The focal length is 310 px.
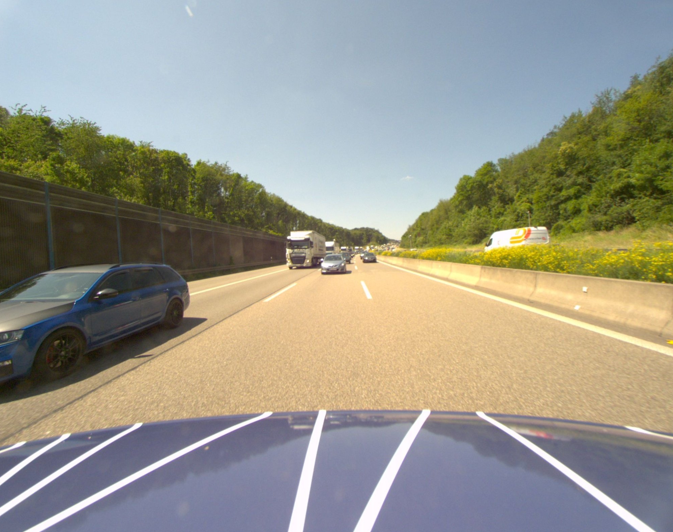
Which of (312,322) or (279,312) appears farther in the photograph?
(279,312)

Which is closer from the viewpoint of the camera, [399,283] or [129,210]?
[399,283]

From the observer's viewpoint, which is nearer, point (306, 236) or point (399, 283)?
point (399, 283)

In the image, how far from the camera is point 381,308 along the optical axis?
9.01 meters

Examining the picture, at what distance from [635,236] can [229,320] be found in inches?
1628

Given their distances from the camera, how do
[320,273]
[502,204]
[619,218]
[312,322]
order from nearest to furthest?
[312,322] → [320,273] → [619,218] → [502,204]

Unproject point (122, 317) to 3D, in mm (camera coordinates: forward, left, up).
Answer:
(4998, 3598, -861)

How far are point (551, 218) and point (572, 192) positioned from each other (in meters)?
7.36

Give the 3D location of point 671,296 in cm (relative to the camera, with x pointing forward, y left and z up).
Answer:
(516, -529, -47)

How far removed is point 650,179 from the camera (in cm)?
3488

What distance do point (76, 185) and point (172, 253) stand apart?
50.9 feet

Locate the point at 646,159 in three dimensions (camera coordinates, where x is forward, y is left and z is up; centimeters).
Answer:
(3408, -3295, 1137)

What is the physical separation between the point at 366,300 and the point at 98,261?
13.9 m

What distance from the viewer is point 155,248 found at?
19.5 metres

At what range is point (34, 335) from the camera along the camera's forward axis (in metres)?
3.68

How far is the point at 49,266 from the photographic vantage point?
40.8 ft

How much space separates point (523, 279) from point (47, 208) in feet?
60.0

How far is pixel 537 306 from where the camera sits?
827cm

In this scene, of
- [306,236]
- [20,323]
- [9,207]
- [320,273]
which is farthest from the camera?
[306,236]

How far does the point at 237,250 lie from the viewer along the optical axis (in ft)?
111

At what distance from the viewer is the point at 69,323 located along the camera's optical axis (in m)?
4.08

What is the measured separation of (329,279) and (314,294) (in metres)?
6.55

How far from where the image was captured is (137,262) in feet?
58.0
